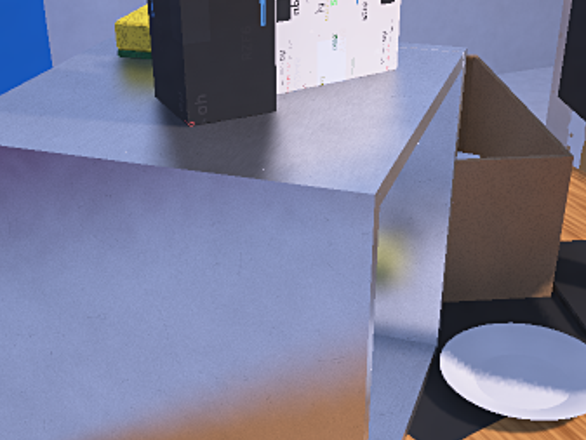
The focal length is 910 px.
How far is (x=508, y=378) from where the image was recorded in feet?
2.93

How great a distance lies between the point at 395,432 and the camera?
804 millimetres

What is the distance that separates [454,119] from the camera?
0.83m

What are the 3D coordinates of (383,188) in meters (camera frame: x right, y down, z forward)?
(0.055, -0.019, 0.559)

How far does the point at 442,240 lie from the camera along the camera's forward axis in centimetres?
87.9

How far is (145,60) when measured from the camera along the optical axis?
78.7 cm

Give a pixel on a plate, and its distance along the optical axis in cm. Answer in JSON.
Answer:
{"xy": [526, 371], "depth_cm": 90.5}

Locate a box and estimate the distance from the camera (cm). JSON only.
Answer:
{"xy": [334, 21], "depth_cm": 70.5}

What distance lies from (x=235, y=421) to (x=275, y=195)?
0.18 meters

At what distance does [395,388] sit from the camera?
0.86m

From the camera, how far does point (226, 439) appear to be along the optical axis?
2.152 feet

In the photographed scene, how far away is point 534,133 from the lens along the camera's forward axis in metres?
1.07

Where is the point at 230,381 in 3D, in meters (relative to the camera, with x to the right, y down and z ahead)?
(-0.044, 0.113, 0.632)
